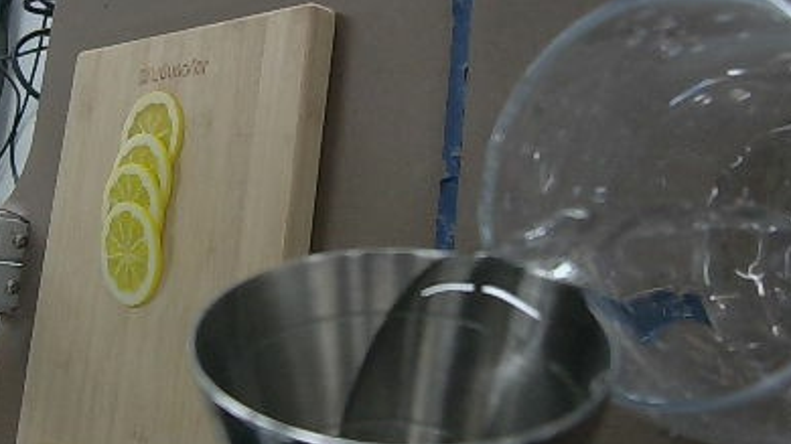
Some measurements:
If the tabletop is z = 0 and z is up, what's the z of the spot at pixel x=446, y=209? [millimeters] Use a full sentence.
The spot at pixel x=446, y=209 is 0 mm above the tabletop.
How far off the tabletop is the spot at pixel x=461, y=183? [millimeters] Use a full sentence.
Measured up from the tabletop, the spot at pixel x=461, y=183 is at 0 mm.
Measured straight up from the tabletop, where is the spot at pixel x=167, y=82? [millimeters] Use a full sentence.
Relative to the tabletop, the height of the spot at pixel x=167, y=82 is 17 mm.
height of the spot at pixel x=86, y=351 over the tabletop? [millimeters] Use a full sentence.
The spot at pixel x=86, y=351 is 17 mm above the tabletop.
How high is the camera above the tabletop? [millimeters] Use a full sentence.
The lens's height over the tabletop is 324 mm.
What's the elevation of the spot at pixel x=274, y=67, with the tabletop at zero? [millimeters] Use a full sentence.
Relative to the tabletop, the height of the spot at pixel x=274, y=67 is 17 mm.
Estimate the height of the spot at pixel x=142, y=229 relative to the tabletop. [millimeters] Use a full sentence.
Measured up from the tabletop, the spot at pixel x=142, y=229 is at 26 mm.
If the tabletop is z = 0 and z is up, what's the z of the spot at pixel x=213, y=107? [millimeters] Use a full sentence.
Measured up from the tabletop, the spot at pixel x=213, y=107 is at 17 mm.
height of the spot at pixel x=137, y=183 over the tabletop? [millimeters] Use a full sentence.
Measured up from the tabletop, the spot at pixel x=137, y=183 is at 28 mm.
